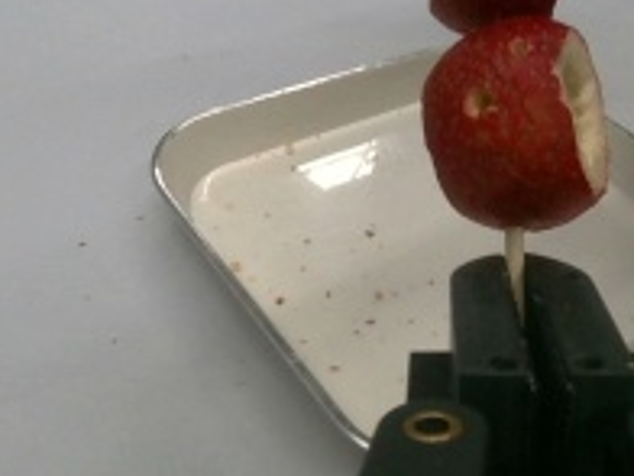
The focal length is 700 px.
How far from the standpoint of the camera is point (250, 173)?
244 millimetres

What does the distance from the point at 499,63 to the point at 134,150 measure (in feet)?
0.646

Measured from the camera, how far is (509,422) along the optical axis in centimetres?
7.4

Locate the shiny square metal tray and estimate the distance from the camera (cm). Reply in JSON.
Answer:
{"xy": [240, 131], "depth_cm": 24.6}

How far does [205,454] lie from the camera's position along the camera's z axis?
170 millimetres

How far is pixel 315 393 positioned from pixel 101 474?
2.05 inches

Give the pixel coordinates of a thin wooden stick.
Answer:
(515, 263)

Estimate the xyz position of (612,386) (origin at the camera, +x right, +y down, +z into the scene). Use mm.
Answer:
(31, 16, 70)

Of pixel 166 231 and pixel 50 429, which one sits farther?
pixel 166 231

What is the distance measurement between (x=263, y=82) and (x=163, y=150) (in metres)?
0.078

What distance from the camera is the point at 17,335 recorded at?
198mm

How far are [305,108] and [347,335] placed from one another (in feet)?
0.317

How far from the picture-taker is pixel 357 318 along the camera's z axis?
0.196 metres

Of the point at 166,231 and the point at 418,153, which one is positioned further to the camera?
the point at 418,153

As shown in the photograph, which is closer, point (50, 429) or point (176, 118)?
point (50, 429)

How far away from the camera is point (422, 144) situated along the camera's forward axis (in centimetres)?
25.7

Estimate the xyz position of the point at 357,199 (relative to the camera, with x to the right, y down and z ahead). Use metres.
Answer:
(0.014, -0.013, 0.234)

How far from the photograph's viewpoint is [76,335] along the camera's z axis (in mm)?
197

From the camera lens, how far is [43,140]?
10.24 inches
